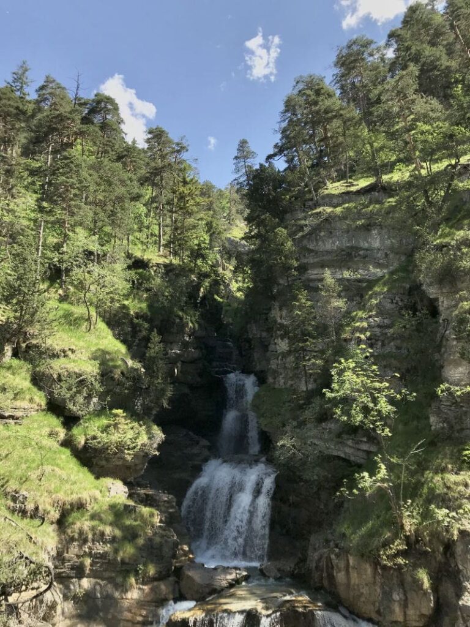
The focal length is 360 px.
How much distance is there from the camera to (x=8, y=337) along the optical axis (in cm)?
2300

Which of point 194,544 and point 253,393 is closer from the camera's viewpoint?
point 194,544

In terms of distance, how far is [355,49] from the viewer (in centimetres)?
4688

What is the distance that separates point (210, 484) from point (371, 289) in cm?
1943

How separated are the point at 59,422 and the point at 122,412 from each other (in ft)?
12.1

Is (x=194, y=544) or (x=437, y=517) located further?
(x=194, y=544)

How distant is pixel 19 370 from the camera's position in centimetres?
2295

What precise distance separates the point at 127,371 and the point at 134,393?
164 cm

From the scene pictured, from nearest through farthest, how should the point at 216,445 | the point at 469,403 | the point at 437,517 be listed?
the point at 437,517, the point at 469,403, the point at 216,445

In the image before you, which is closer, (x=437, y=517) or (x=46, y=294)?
(x=437, y=517)

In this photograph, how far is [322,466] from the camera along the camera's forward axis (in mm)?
22516

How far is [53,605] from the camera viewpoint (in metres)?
16.0

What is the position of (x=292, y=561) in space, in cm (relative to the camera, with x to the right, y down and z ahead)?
(340, 1473, 2152)

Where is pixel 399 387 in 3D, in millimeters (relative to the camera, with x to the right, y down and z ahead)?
(10194, 4613, 22484)

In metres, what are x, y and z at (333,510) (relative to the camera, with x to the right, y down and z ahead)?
(5.91, 11.80, 21.67)

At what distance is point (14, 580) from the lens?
9.20 meters

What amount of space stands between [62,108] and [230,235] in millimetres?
40932

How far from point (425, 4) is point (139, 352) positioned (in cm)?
6591

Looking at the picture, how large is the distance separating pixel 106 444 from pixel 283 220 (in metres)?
27.6

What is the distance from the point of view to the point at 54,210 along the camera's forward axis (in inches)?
1241

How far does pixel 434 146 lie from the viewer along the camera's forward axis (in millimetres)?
25219

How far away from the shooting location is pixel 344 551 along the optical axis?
17.2 meters

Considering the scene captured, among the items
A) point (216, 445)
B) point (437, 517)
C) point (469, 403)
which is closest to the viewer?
point (437, 517)
